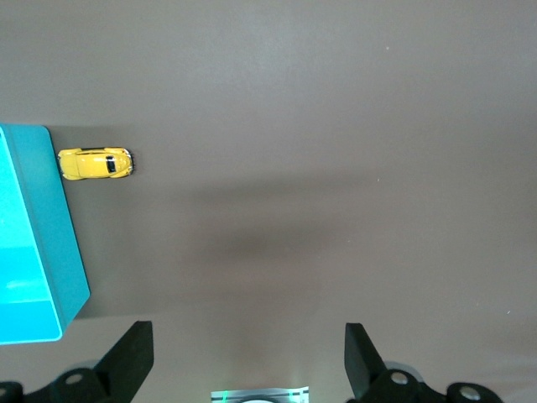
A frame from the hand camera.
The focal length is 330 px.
1. How far should the jaws open to grab the car in meters?
0.044m.
2. Longest visible extent of the car in meters?
0.111m.
3. Camera distance of the car in meters?
0.490m.
